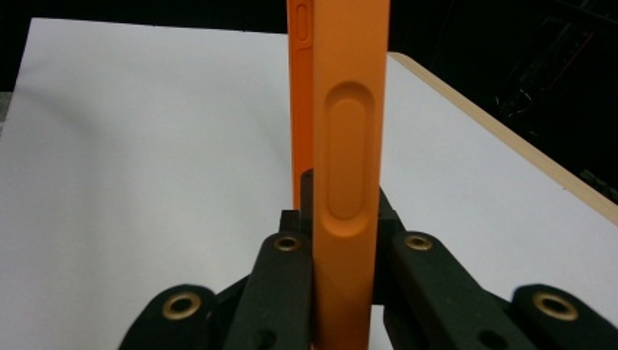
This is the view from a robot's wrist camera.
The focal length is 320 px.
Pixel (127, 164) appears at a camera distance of 23.8 cm.
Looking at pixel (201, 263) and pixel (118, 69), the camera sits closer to pixel (201, 263).
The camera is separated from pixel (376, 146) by 6.0 cm.
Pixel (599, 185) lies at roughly 157.5 cm from the camera.
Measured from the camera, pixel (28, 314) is 15.4 cm away.
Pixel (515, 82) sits 163.2 cm from the camera.
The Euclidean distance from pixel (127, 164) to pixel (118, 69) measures 15.2 cm.
